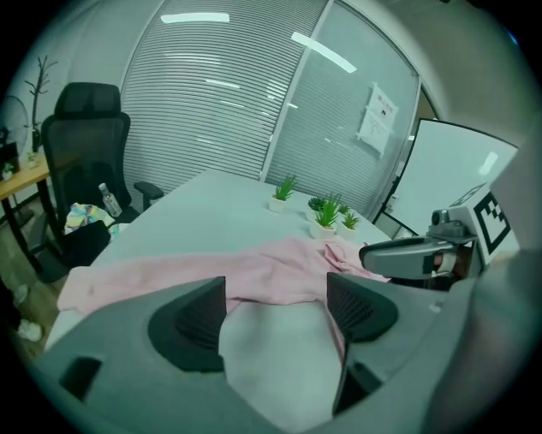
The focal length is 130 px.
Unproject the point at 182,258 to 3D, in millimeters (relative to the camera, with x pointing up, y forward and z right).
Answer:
(-61, 166, -130)

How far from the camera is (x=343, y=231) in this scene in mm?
369

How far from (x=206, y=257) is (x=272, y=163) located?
2.269ft

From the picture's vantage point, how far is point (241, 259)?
0.20 meters

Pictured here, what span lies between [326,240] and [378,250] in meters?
0.20

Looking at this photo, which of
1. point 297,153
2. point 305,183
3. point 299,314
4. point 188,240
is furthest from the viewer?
point 305,183

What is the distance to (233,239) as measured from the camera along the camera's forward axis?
245 millimetres

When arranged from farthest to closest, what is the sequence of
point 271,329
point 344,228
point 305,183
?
point 305,183 > point 344,228 > point 271,329

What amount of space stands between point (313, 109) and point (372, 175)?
2.376 feet

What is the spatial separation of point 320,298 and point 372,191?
3.936ft

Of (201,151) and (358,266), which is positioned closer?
(358,266)

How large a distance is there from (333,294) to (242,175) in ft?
2.51

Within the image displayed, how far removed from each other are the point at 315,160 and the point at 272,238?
2.287 ft

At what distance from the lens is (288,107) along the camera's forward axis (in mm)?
590

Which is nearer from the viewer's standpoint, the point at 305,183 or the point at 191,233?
the point at 191,233

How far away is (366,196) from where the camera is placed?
0.98 m

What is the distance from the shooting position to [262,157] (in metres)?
0.71

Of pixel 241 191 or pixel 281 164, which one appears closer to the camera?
pixel 241 191

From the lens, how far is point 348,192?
925 mm

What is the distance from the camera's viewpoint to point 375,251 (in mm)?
120

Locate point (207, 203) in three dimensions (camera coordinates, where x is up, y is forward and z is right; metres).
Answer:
(0.037, 0.330, -0.172)

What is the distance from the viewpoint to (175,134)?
560mm

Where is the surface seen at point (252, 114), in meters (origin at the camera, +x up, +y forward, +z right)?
(0.554, 0.583, -0.105)
